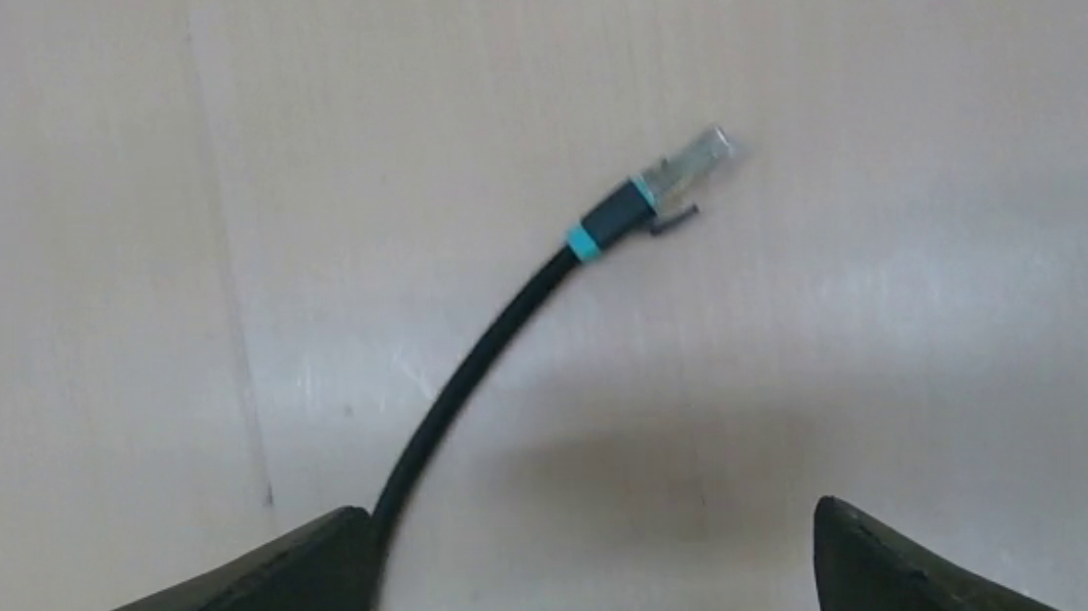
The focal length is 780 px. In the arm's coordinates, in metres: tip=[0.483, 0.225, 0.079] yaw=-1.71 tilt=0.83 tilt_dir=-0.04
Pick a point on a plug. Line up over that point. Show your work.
Plug: pixel (683, 163)
Going straight down, the gripper lands at: (620, 489)
Error right in the picture ≈ 0.017 m
Error up in the picture ≈ 0.080 m
Picture right, in the arm's axes = (cos(yaw), sin(yaw)) = (cos(-1.71), sin(-1.71)) = (-0.139, -0.990)
Picture up, in the arm's axes = (-sin(yaw), cos(yaw)) = (0.990, -0.139)
Move = error right · picture right + error up · picture up = 0.017 · (-0.139, -0.990) + 0.080 · (0.990, -0.139) = (0.077, -0.028) m
New position = tip + move = (0.483, 0.225) + (0.077, -0.028) = (0.560, 0.197) m
Distance to move = √(0.077² + (-0.028)²) = 0.082 m
Lined up before the move (within 0.02 m)? 0.082 ≥ 0.02, so no
